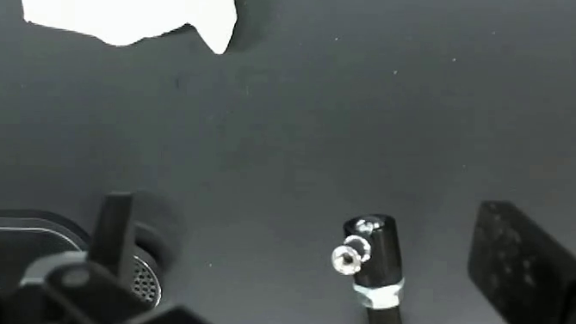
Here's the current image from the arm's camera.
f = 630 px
Of the point at (363, 231) and the point at (217, 212), the lower depth value goes to the point at (363, 231).
The nearer to the camera, of the point at (299, 99) and the point at (145, 323), is the point at (145, 323).
The point at (544, 129) is at a depth of 558 mm.
The depth of the point at (318, 245) is 645 mm.
The point at (26, 76) lies at roughly 592 mm from the camera.
